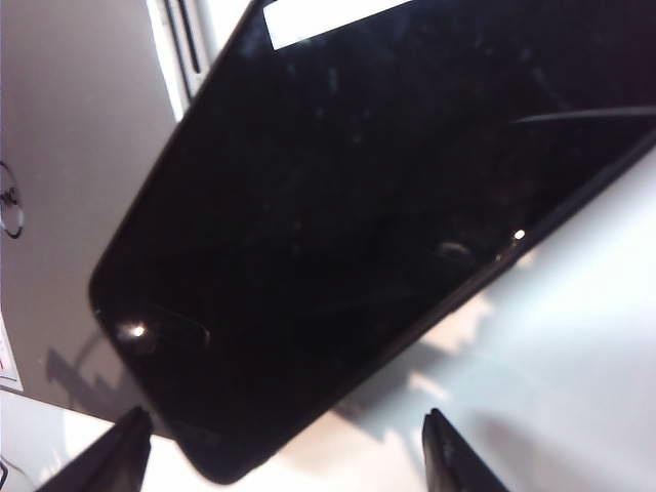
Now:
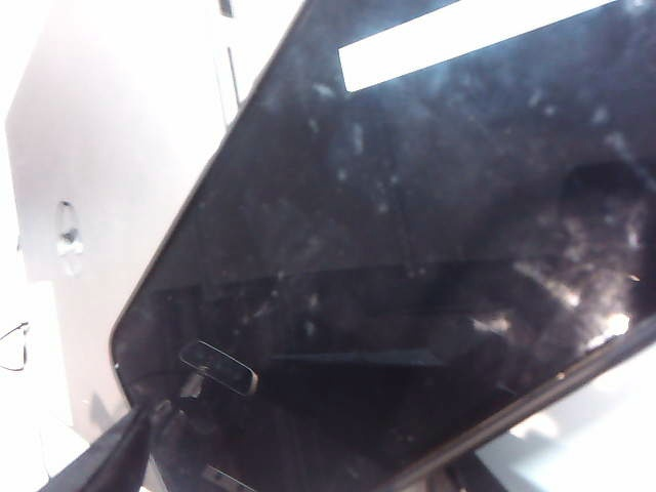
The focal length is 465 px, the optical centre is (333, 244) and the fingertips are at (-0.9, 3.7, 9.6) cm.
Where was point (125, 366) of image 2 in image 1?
[109, 310]
